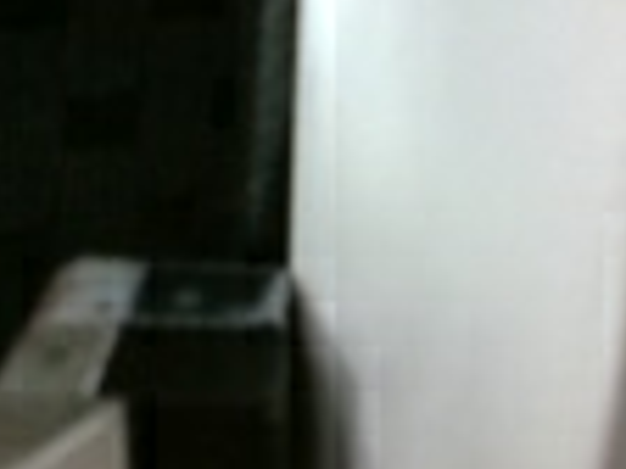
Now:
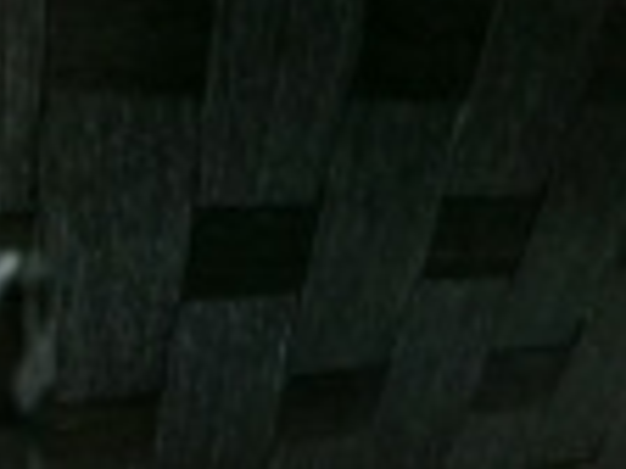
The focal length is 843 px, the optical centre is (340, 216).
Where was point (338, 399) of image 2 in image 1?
out of view
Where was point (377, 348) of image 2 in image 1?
out of view
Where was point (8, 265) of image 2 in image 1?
out of view
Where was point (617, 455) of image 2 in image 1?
[80, 218]
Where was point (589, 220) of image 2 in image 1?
out of view
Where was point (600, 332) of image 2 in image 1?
out of view
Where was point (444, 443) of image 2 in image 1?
out of view
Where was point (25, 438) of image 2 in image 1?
out of view
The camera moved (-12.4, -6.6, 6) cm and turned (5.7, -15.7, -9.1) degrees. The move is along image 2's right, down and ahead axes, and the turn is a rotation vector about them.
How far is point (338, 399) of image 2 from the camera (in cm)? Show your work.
In image 1: out of view, so can't triangulate
Depth ~ 27.4 cm
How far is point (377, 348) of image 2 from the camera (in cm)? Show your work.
In image 1: out of view, so can't triangulate
Depth ~ 26.9 cm
